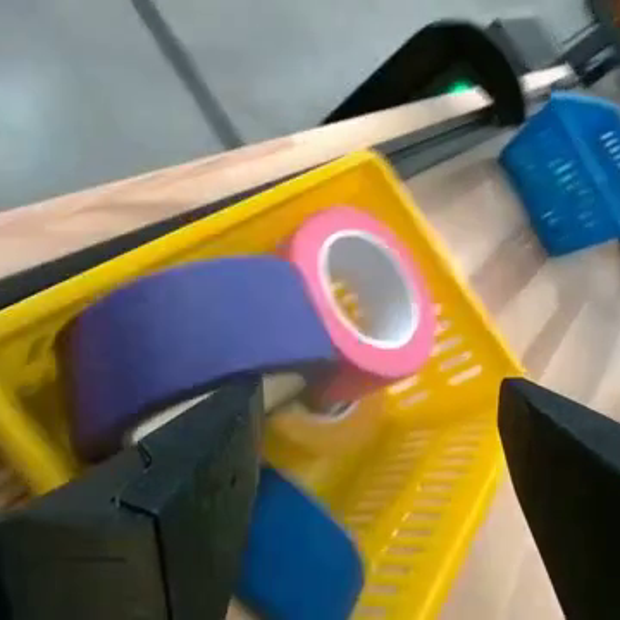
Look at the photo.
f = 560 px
From the jaws, how far left or right is the yellow basket at 417,440? Tell me briefly. Answer: Roughly 2.1 cm right.
What is the depth gap between the gripper fingertips and the pink tape roll at 365,302, along the approach direction only? Answer in a sentence. Answer: The pink tape roll at 365,302 is 7.6 cm ahead.
How distant is the blue roll at 297,543 from the gripper fingertips? Tell me briefly. Answer: Around 3.3 cm, I'd say.
fingertips to the yellow basket at 417,440, forward component along the gripper's pointing direction only? Tell me briefly. Answer: 8.6 cm along the approach axis.
Find how much the yellow basket at 417,440 is above or below the end effector axis, per the wrist camera. Tell me briefly. Answer: Should be 6.1 cm down.
